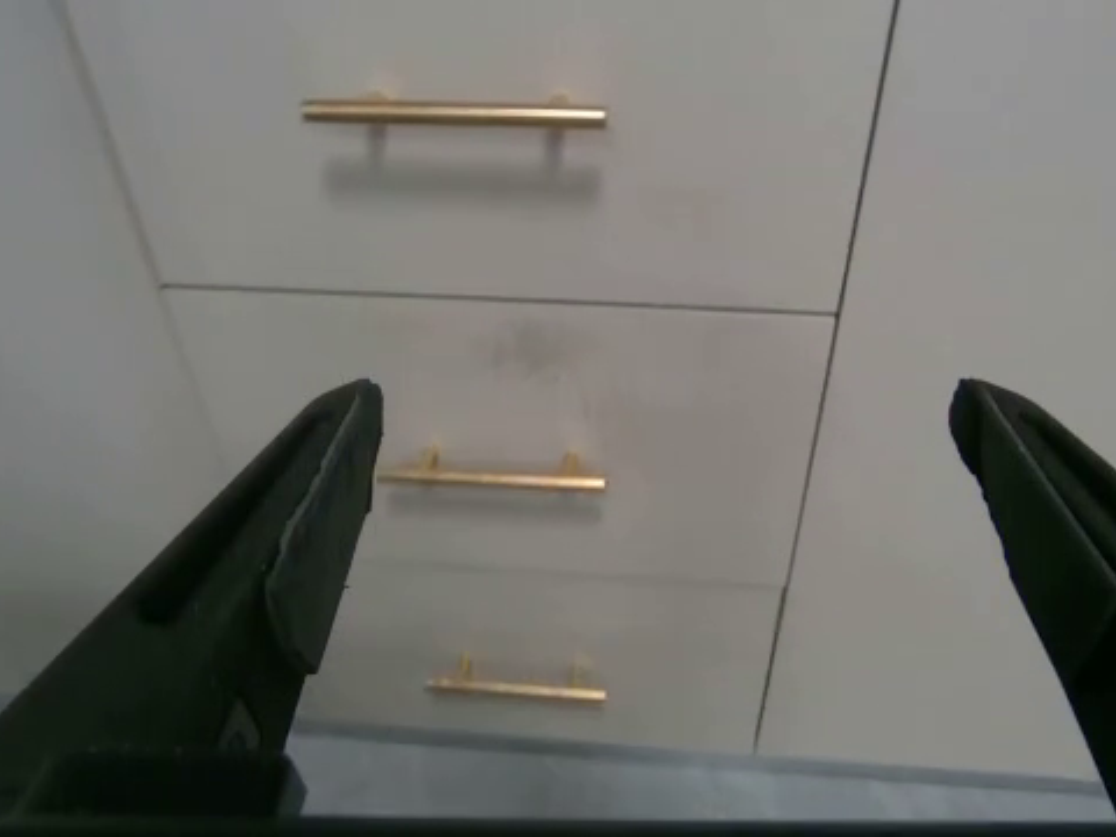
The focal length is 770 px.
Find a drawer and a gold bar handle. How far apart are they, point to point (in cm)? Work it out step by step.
Drawer: at (677, 208), depth ≈ 41.2 cm
Gold bar handle: at (373, 108), depth ≈ 37.6 cm
Difference across the image ≈ 15.9 cm
Depth difference = 41.2 − 37.6 = 3.6 cm
Straight-line distance = √(difference across the image² + depth difference²) = √(15.9² + 3.6²) = 16.3 cm
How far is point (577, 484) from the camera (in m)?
0.527
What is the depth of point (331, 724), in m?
0.811
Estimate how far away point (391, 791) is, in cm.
75.9
